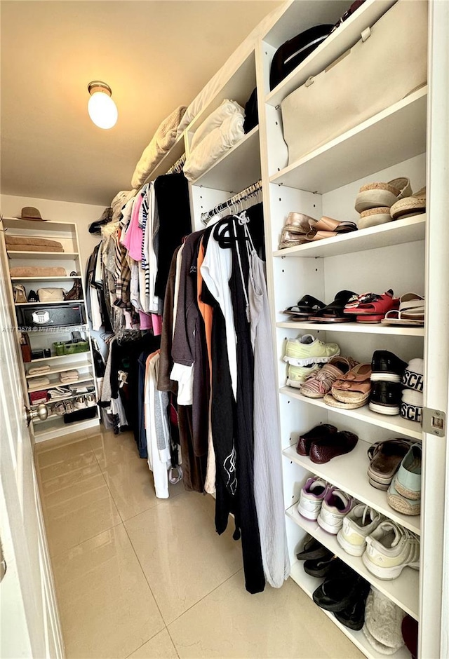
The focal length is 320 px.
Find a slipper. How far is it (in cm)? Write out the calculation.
Pixel: (382, 194)
Endpoints: (355, 203), (410, 185)
Size in pixels = sqrt((410 - 355)^2 + (203 - 185)^2) = 58 px
Physical size ≈ 15.8 cm
Depth = focal length * physical size / size in pixels = 320 * 15.8 / 58 = 87.2 cm
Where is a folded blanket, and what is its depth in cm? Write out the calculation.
Pixel: (158, 146)
Endpoints: (132, 186), (183, 105)
Size in pixels = sqrt((183 - 132)^2 + (186 - 105)^2) = 96 px
Physical size ≈ 47.3 cm
Depth = focal length * physical size / size in pixels = 320 * 47.3 / 96 = 157.7 cm
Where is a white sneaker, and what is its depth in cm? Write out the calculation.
Pixel: (391, 551)
Endpoints: (367, 568), (414, 533)
Size in pixels = sqrt((414 - 367)^2 + (568 - 533)^2) = 59 px
Physical size ≈ 17.4 cm
Depth = focal length * physical size / size in pixels = 320 * 17.4 / 59 = 94.4 cm
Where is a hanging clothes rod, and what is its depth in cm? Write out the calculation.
Pixel: (236, 200)
Endpoints: (201, 219), (261, 189)
Size in pixels = sqrt((261 - 201)^2 + (219 - 189)^2) = 67 px
Physical size ≈ 26.6 cm
Depth = focal length * physical size / size in pixels = 320 * 26.6 / 67 = 127.0 cm
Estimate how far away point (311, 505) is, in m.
1.160
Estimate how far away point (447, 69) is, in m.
0.672
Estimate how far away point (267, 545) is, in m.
1.132
